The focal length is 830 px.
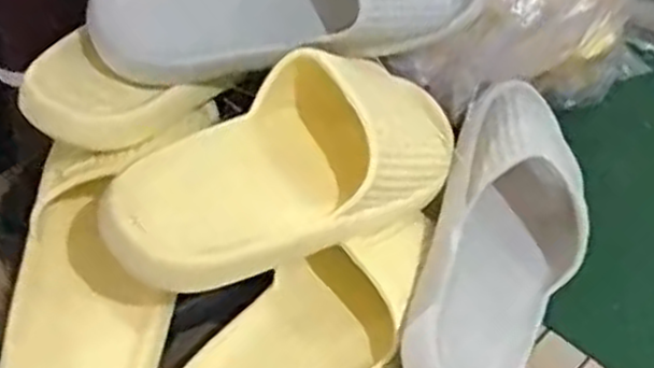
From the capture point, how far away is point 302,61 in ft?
1.750

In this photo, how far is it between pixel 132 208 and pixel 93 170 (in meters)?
0.082

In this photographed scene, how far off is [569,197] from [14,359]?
359 millimetres

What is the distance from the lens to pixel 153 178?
457 mm

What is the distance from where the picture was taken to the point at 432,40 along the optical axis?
0.607 metres

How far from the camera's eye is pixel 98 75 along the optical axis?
53.9 cm

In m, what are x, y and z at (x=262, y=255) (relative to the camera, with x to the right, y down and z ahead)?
(-0.036, 0.041, 0.469)

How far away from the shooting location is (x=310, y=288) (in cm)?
54.3

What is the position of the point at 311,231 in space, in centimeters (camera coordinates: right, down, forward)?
(-0.9, 2.9, 48.7)

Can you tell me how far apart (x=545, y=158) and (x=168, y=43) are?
0.277 metres

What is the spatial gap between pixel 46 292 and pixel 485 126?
1.011 ft

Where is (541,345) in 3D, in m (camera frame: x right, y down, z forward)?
(0.144, 0.109, 0.555)

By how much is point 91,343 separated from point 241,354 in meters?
0.090

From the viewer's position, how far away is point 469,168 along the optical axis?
553 millimetres

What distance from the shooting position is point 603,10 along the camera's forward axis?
607mm

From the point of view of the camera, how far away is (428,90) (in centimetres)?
63.9

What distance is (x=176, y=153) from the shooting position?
47.3 centimetres
